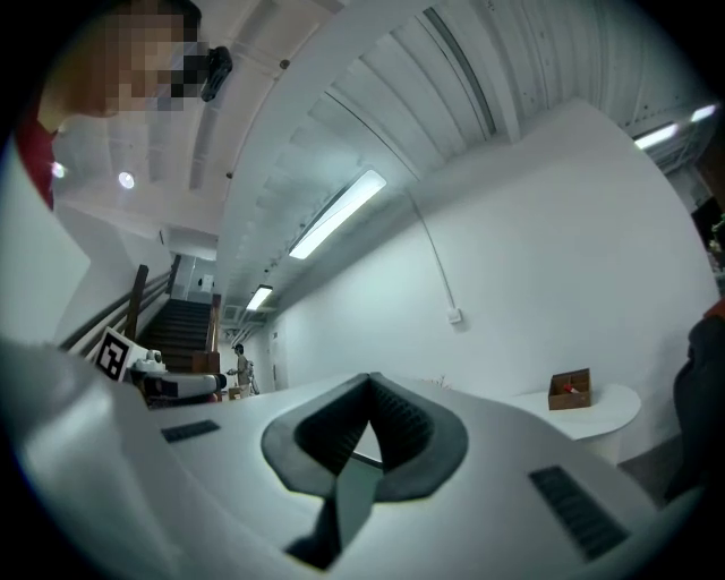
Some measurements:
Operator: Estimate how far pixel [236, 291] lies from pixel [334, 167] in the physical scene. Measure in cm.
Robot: About 327.4cm.
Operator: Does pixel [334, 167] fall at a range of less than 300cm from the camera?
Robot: Yes.
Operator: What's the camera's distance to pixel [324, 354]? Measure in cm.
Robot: About 210.7cm.
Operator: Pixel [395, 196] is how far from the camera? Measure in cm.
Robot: About 166.6cm.
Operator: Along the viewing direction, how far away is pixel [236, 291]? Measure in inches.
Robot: About 121.3in.
